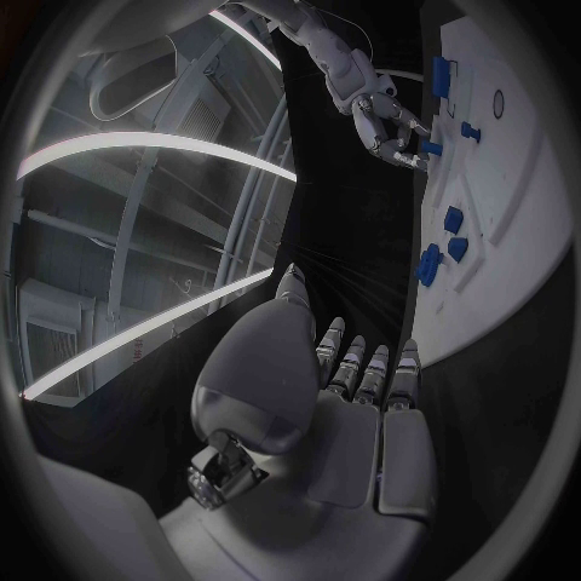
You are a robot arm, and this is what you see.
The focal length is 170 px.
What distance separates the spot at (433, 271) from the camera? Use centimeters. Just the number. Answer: 17.7
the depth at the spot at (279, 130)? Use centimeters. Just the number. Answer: 214.5
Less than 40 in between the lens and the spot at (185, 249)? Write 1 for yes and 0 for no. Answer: 0
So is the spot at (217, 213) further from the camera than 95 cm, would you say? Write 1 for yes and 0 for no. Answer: 1
